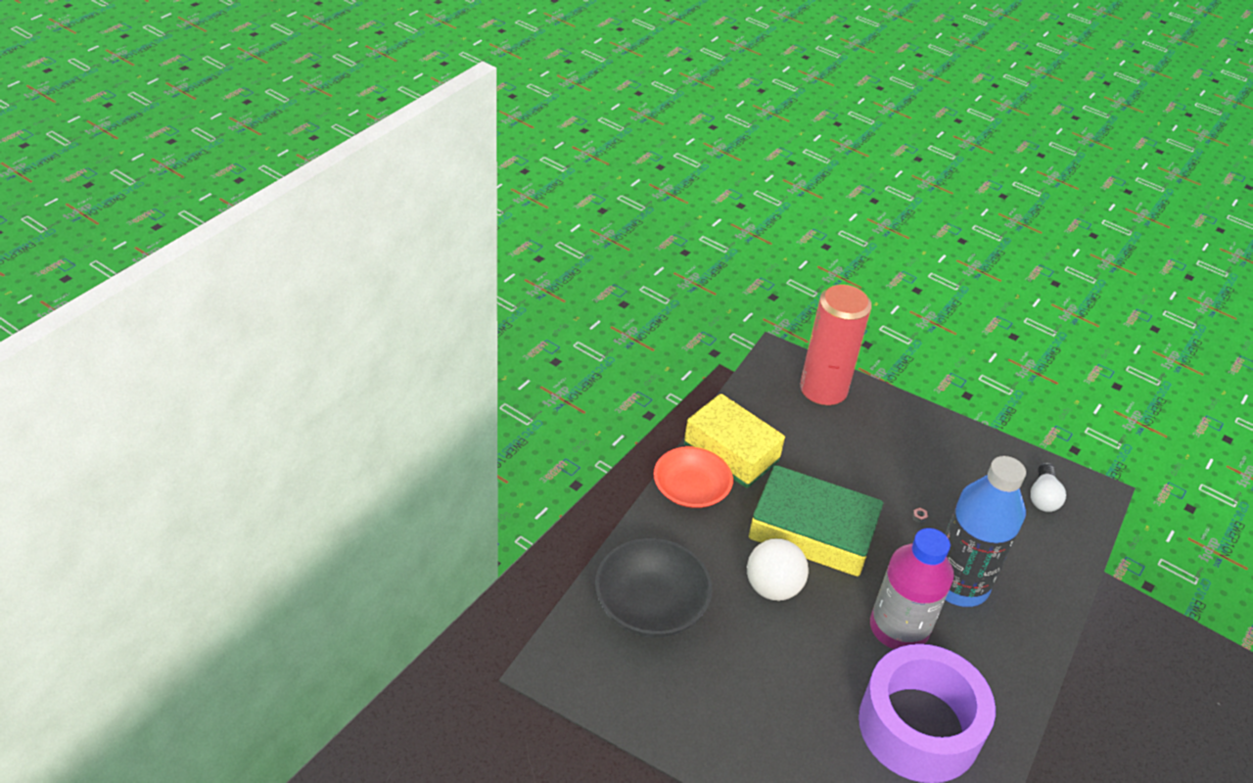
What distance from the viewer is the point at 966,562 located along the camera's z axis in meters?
1.16

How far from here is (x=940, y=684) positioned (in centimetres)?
111.6

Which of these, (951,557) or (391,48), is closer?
(951,557)

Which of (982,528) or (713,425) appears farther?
(713,425)

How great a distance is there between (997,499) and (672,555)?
0.30 meters

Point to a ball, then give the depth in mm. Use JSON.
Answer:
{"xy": [777, 570], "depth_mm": 1152}

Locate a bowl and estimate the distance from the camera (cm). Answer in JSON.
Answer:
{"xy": [693, 477], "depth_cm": 128.6}

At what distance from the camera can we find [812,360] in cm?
134.5

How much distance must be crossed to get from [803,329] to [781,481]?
1.40m

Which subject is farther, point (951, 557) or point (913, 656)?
point (951, 557)

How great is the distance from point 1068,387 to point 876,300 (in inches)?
16.94

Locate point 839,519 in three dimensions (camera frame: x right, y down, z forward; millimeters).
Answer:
(206, 124, 1218)

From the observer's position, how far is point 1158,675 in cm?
116.3

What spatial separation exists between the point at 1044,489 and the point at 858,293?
0.897 feet

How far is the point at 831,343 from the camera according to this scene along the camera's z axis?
1.31 meters

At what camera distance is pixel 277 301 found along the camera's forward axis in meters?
1.27

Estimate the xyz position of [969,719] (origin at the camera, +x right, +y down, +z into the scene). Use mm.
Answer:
(296, 283, 1086)

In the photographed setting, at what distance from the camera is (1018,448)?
1.35m

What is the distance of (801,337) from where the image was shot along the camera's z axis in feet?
8.53
